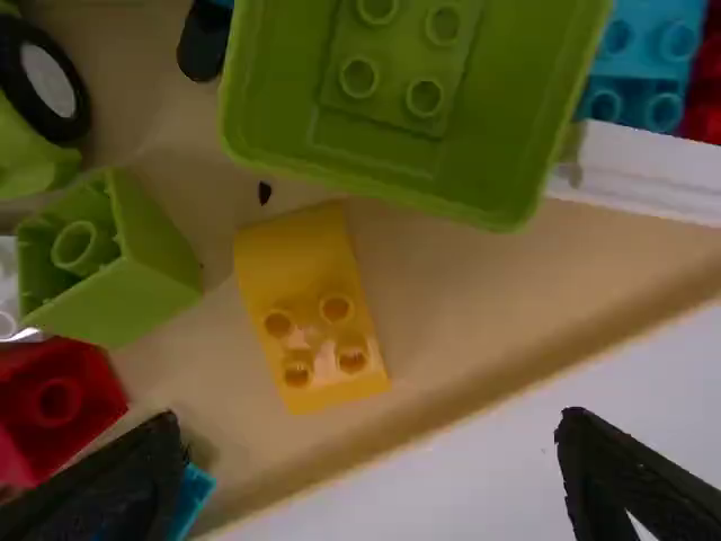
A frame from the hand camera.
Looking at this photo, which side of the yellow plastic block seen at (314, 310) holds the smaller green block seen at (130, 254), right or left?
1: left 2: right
1
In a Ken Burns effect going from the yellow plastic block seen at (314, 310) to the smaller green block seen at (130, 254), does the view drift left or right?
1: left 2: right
1
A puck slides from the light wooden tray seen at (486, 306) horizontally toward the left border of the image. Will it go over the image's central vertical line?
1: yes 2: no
1
